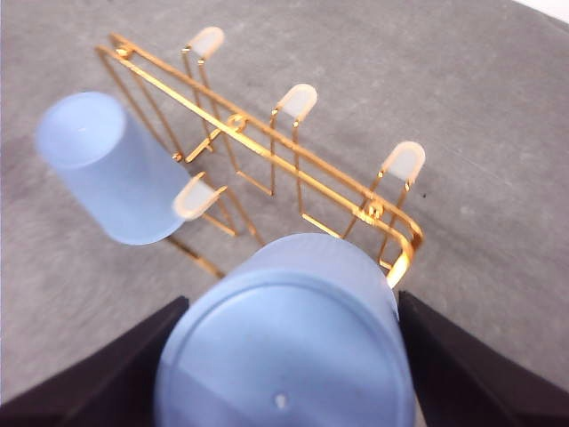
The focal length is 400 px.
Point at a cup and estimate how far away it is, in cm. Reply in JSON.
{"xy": [111, 170], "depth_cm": 25.4}
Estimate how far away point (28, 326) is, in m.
0.350
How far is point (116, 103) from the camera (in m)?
0.255
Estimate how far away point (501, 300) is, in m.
0.344
